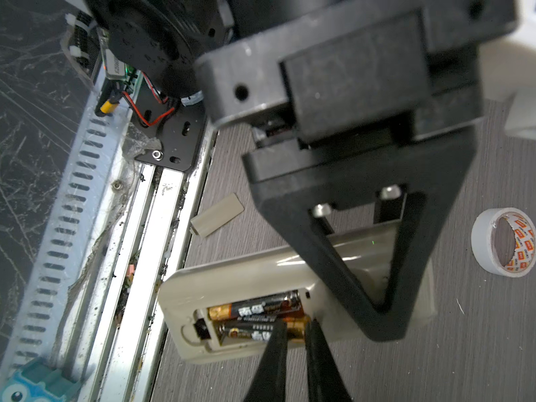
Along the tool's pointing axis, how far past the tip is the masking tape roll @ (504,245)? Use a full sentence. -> Projected onto the approach axis, the distance from the fingertips to the masking tape roll @ (504,245) comes to 8.6 in.
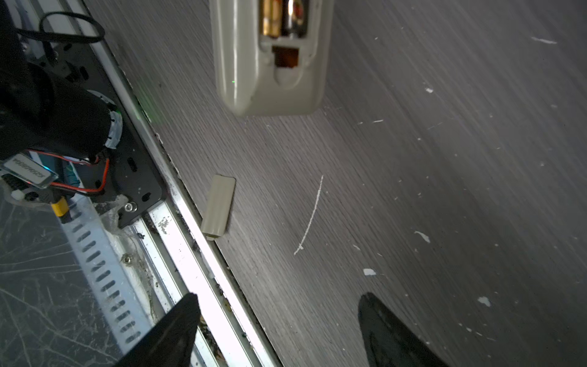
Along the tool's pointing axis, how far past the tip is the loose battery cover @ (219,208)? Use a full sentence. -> Projected onto the approach axis, the distance from the fingertips to the loose battery cover @ (219,208) comes to 4.6 in.
